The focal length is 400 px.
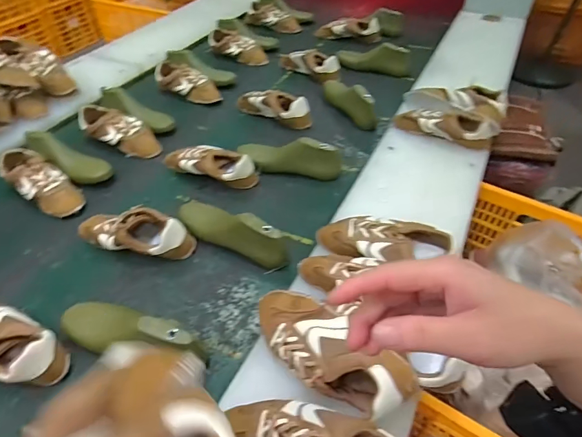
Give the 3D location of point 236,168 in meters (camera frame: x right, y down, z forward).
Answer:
(-0.123, -0.112, 0.884)

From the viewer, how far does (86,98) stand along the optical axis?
3.805 feet

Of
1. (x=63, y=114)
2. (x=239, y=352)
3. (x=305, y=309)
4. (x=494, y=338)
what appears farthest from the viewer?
(x=63, y=114)

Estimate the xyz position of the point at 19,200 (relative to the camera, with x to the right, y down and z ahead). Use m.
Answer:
(-0.636, -0.041, 0.927)

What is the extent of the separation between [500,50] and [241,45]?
89.1 centimetres

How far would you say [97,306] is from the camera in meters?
0.673

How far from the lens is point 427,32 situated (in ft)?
5.648

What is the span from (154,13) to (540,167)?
197.5 cm

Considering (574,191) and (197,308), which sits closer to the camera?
(197,308)

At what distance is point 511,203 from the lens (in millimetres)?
1009

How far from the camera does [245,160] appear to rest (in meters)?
0.902

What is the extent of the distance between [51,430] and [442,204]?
28.12 inches

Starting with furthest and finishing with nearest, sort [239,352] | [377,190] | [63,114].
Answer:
[63,114], [377,190], [239,352]

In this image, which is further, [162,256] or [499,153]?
[499,153]

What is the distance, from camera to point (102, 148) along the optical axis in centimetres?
106.5

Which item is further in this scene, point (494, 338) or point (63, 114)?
point (63, 114)

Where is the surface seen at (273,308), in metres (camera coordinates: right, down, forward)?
(-0.026, 0.134, 0.591)

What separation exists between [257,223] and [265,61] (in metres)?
0.910

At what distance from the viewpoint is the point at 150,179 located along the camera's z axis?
3.267 feet

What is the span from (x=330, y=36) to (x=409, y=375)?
137.1 centimetres

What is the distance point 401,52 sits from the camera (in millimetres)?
1278

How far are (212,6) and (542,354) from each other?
6.335 ft

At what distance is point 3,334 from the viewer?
62.1cm
